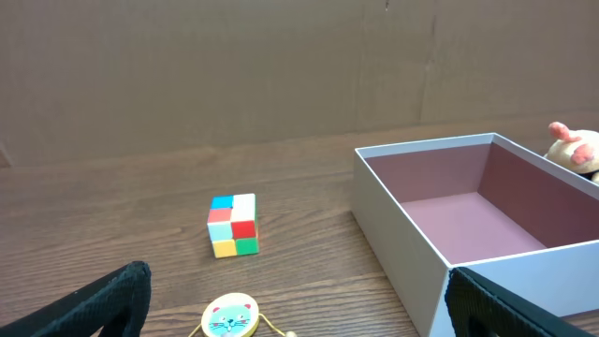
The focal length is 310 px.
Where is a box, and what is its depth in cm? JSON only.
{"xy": [464, 202], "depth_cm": 41.1}
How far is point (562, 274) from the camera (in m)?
0.224
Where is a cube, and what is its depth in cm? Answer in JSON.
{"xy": [231, 215], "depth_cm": 32.3}
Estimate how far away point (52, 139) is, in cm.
54.4
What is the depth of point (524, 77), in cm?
65.0
